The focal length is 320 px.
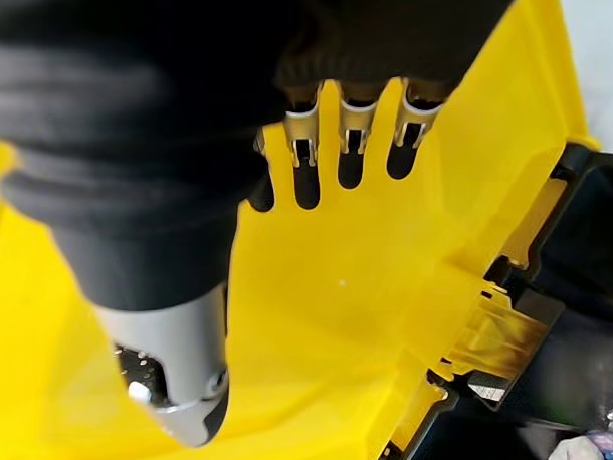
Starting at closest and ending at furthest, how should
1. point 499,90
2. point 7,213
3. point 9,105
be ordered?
point 9,105, point 7,213, point 499,90

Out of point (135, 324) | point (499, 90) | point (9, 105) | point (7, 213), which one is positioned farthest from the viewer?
point (499, 90)

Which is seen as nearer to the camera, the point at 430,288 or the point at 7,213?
the point at 7,213

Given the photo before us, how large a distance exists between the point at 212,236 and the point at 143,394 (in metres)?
0.04

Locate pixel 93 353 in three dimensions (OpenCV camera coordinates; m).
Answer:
(-0.112, 0.065, 0.159)

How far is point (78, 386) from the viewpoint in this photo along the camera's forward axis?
6.18 inches

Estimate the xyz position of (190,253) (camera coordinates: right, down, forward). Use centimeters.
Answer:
(-2.3, 0.5, 6.1)

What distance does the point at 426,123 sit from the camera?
0.12 meters

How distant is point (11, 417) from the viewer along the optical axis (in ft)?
0.48

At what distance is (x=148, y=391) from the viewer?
0.233 feet

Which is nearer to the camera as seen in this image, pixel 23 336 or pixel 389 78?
pixel 389 78

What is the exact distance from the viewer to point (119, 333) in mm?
66

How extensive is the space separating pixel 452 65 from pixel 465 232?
0.714 ft

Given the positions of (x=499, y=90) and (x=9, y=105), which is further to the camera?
(x=499, y=90)

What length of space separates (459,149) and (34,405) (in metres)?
0.30

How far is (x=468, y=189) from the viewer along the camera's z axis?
0.823 feet

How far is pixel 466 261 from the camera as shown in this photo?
270mm

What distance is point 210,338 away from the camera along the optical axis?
0.08 m

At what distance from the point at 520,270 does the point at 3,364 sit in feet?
1.10

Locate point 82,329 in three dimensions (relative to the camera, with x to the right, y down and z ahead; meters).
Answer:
(-0.115, 0.052, 0.156)

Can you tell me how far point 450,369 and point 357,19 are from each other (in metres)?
0.27

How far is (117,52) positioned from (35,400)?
18.9 cm

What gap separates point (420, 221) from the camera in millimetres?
243
